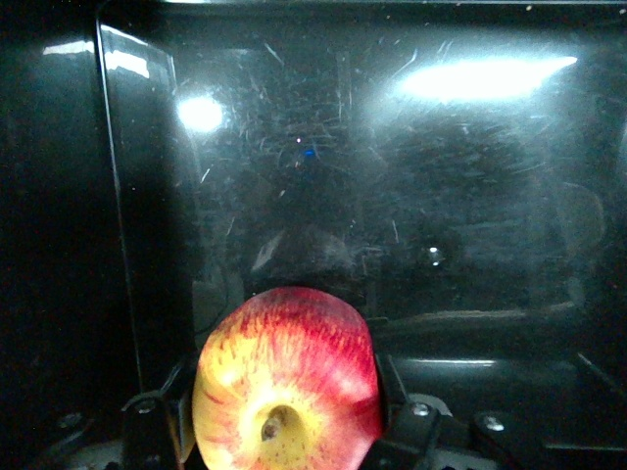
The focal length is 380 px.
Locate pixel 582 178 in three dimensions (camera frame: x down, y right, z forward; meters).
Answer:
(-0.027, 0.119, 0.169)

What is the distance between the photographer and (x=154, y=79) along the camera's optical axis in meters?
0.165

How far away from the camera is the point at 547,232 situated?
17.6 centimetres

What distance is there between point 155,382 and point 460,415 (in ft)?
0.542

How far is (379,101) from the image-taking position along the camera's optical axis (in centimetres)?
16.4

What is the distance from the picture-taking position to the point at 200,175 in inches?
6.90

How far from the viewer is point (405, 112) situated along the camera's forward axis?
16.5 cm

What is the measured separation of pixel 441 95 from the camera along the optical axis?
162 millimetres

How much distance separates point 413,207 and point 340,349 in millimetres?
82

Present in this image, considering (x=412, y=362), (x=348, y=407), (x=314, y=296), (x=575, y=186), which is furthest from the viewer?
(x=412, y=362)

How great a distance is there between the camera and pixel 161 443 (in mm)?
91

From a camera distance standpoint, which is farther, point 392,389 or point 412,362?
point 412,362

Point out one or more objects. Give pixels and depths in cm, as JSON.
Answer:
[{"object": "apple", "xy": [286, 385], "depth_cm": 11.8}]

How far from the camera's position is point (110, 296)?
17.6 centimetres

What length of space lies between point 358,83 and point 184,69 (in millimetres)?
75

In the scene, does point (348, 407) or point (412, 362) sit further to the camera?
point (412, 362)

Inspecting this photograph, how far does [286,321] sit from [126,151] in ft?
0.369

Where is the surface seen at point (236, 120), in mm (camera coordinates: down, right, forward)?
(-52, -36, 168)
